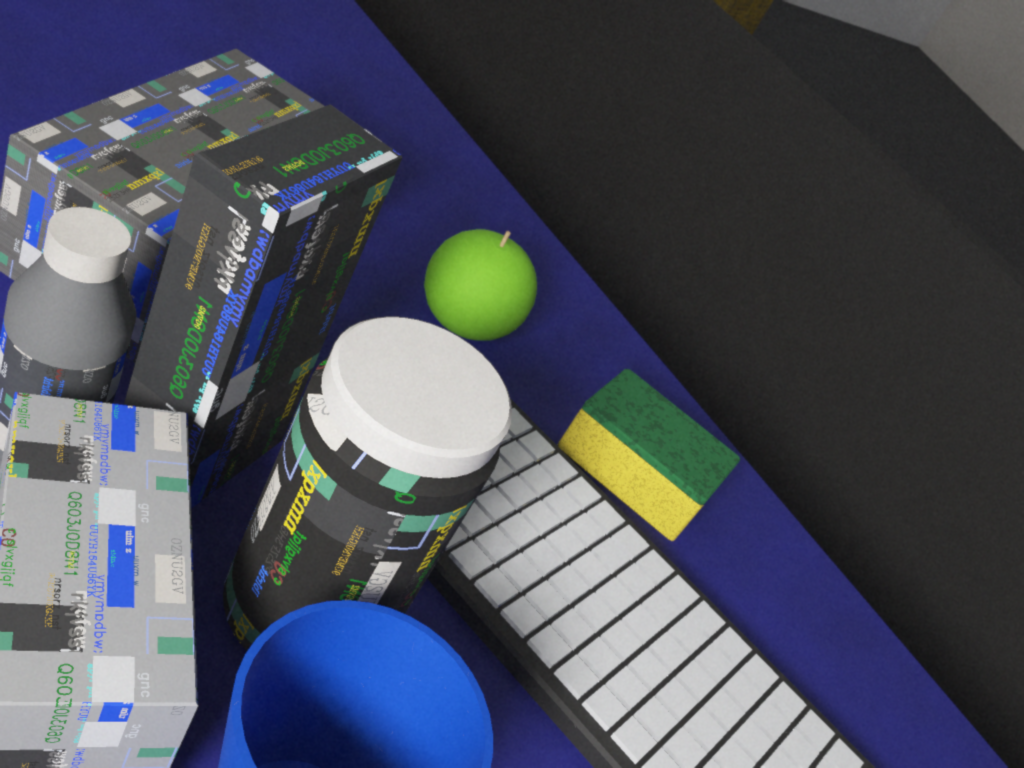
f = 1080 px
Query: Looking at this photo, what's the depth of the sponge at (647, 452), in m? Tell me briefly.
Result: About 0.614 m from the camera.
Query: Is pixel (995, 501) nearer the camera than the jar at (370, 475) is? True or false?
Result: False
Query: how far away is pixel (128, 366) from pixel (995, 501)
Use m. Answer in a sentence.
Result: The distance is about 0.654 m.
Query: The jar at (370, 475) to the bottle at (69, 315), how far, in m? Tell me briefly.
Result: About 0.142 m apart.
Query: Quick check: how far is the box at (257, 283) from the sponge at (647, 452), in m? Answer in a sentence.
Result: It's about 0.281 m.
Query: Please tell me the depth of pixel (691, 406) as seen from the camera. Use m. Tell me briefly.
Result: Estimated at 0.738 m.
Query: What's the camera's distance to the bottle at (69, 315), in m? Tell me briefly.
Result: 0.421 m, roughly.
